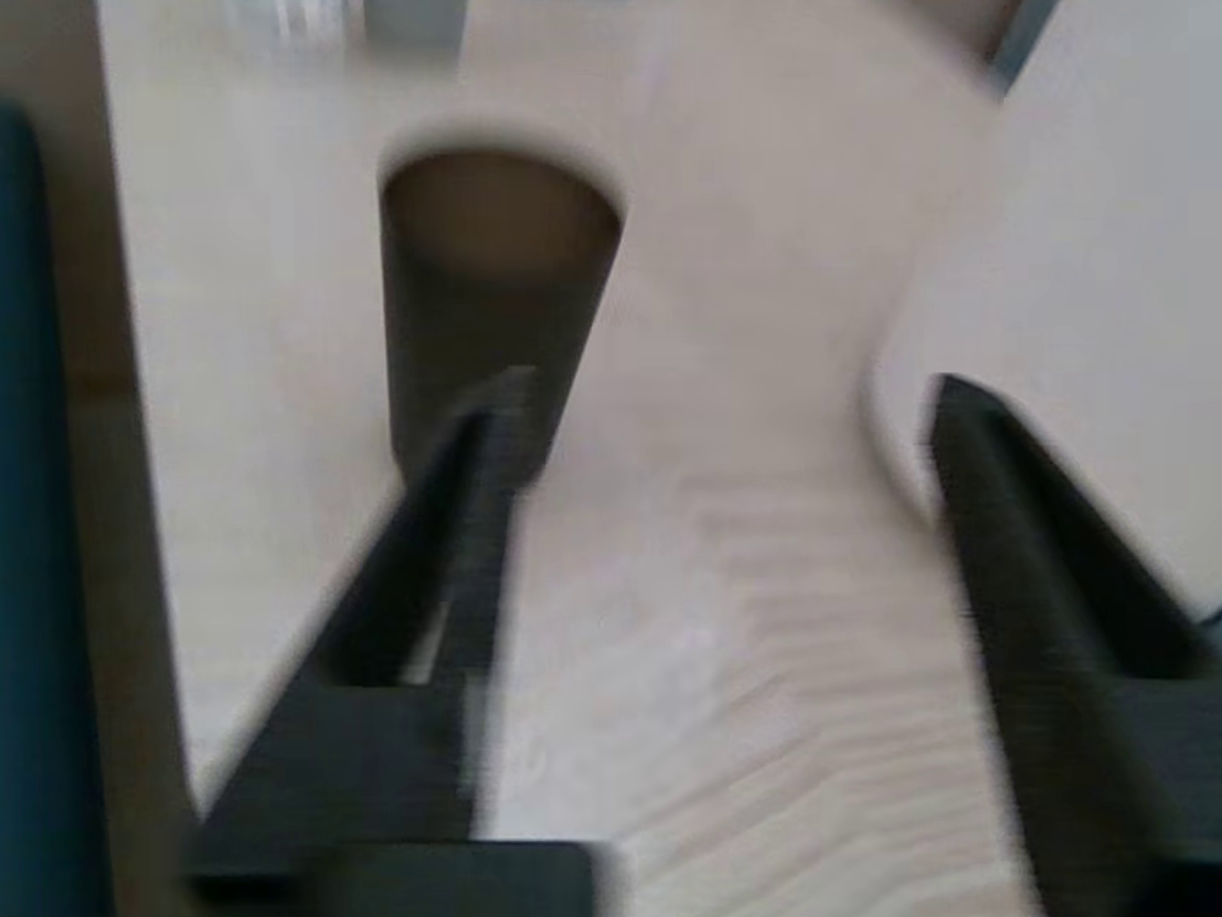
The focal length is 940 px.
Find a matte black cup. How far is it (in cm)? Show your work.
Location: (500, 219)
Edges: (386, 313), (595, 313)
Span in pixels = 595 - 386 = 209 px
Real span ~ 6.7 cm
Depth = focal length * real span / span in pixels = 940 * 6.7 / 209 = 30.1 cm
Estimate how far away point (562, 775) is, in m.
0.28
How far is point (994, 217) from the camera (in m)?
0.34
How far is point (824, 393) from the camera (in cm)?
42.1
